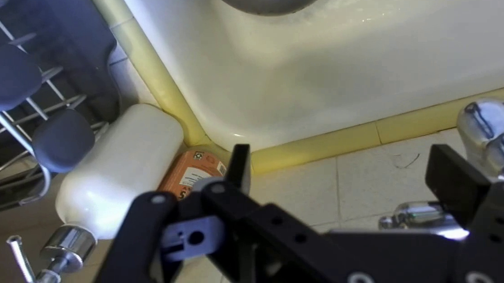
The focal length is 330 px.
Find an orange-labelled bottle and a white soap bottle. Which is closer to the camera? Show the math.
Orange-labelled bottle: at (193, 172), depth ≈ 34.1 cm
White soap bottle: at (119, 165), depth ≈ 28.3 cm
Depths: 28.3 < 34.1
Closer to the camera: white soap bottle
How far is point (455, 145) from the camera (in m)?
0.32
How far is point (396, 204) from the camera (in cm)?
29.4
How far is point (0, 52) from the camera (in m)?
0.23
